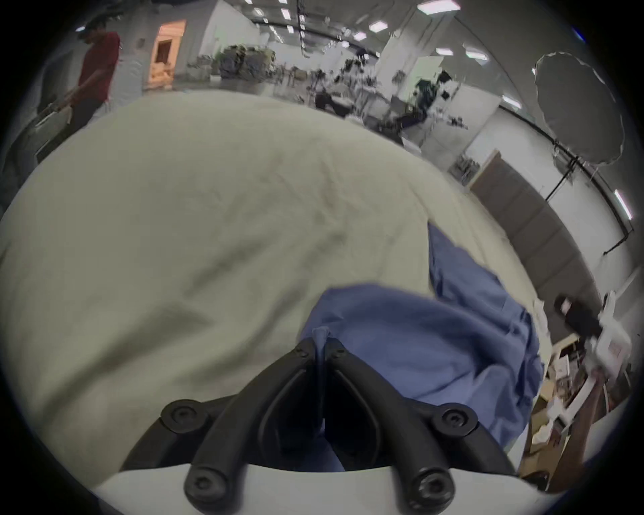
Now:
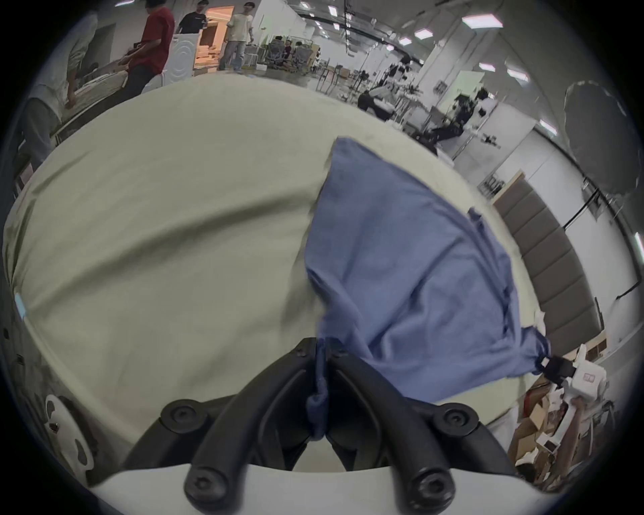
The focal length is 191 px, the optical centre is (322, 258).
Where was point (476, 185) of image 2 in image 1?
[447, 169]
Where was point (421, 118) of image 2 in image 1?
[382, 109]
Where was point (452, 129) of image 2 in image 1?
[415, 116]
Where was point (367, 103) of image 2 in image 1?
[325, 101]
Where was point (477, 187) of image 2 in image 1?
[449, 171]
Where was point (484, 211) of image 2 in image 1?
[465, 202]
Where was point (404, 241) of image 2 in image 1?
hidden
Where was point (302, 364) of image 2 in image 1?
on the gripper
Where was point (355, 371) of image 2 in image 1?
on the gripper
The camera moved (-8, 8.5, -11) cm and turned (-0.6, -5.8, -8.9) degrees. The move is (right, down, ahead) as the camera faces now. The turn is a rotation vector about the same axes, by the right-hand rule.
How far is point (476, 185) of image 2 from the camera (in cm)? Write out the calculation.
In image 1: (447, 169)
Lens distortion: too large to triangulate
Estimated depth ≈ 211.9 cm
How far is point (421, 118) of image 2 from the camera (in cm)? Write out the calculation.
In image 1: (382, 109)
Lens distortion: too large to triangulate
Estimated depth ≈ 300.9 cm
